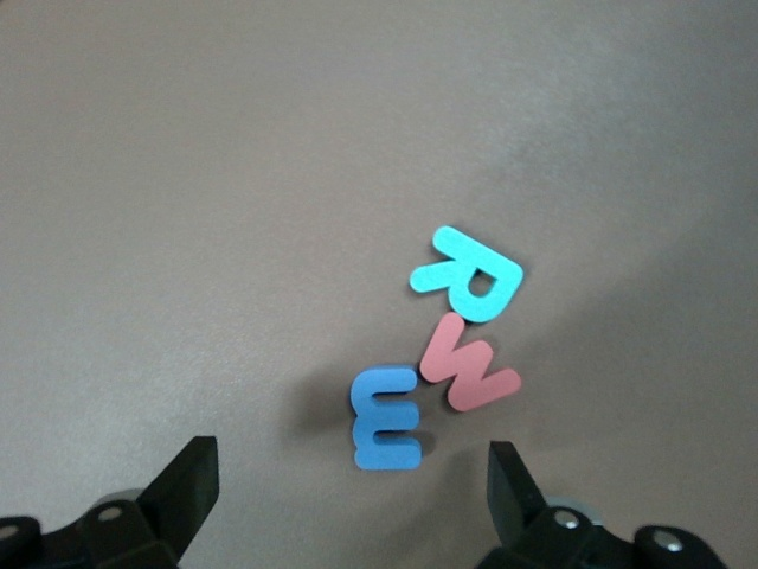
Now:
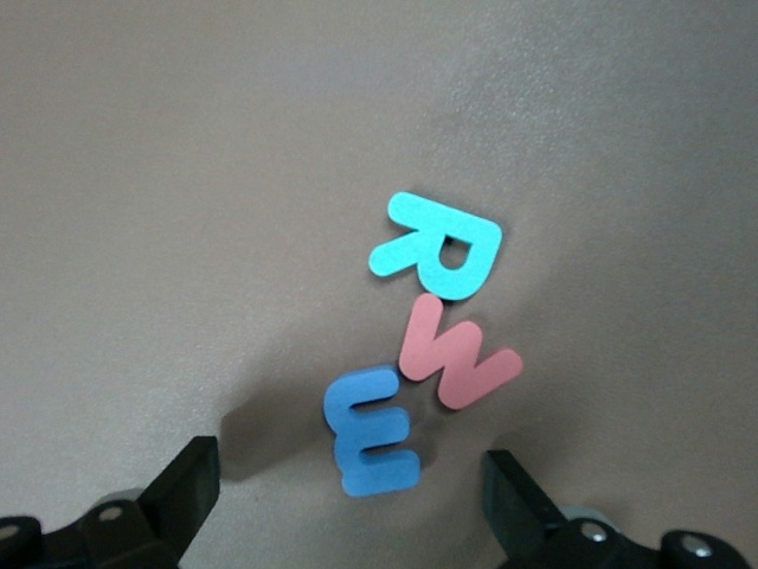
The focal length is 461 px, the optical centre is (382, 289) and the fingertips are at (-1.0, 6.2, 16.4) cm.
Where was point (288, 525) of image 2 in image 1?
[300, 484]
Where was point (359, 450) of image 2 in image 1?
[374, 431]
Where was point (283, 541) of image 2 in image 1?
[293, 497]
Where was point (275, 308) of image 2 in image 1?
[321, 302]
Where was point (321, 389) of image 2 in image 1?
[350, 376]
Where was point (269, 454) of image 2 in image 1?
[295, 423]
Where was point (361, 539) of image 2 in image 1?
[360, 506]
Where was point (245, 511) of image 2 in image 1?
[265, 468]
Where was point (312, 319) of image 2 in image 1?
[351, 317]
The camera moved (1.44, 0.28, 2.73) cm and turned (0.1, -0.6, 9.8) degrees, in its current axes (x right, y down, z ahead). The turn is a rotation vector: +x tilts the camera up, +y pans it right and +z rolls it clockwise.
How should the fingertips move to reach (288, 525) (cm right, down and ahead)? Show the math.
Same point in image 1: (300, 484)
Lens distortion: small
With the camera's turn undone = (300, 484) rotated by (-0.1, 0.6, -9.8) degrees = (339, 495)
Parallax in x = 339 - 288 = 51 px
Pixels from centre = 339 - 382 = -43 px
Depth = (focal length * move right - pixels from centre * move ahead) / parallax = (461 * 1.44 - (-43) * 2.73) / 51 = (663.84 - (-117.39)) / 51 = 781.23 / 51 = 15.3 cm
Right of the camera = (x - centre x) * depth / focal length = (288 - 382) * 15.3 / 461 = -3.1 cm
Down from the camera = (y - centre y) * depth / focal length = (525 - 289) * 15.3 / 461 = 7.8 cm
From the fingertips = (right, down, depth) - fingertips = (-3.1, 7.8, 15.3) - (-1.0, 6.2, 16.4) = (-2.1, 1.6, -1.1) cm
Between the fingers? maybe
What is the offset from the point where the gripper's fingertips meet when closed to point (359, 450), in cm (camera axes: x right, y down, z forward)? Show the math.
Same point in image 1: (374, 431)
Lens distortion: small
With the camera's turn undone = (374, 431) rotated by (-0.1, 0.6, -9.8) degrees = (403, 431)
Parallax in x = 403 - 359 = 44 px
Pixels from centre = 403 - 382 = 21 px
Depth = (focal length * move right - pixels from centre * move ahead) / parallax = (461 * 1.44 - 21 * 2.73) / 44 = (663.84 - 57.33) / 44 = 606.51 / 44 = 13.8 cm
Right of the camera = (x - centre x) * depth / focal length = (359 - 382) * 13.8 / 461 = -0.7 cm
Down from the camera = (y - centre y) * depth / focal length = (450 - 289) * 13.8 / 461 = 4.8 cm
From the fingertips = (right, down, depth) - fingertips = (-0.7, 4.8, 13.8) - (-1.0, 6.2, 16.4) = (0.3, -1.4, -2.6) cm
Between the fingers? maybe
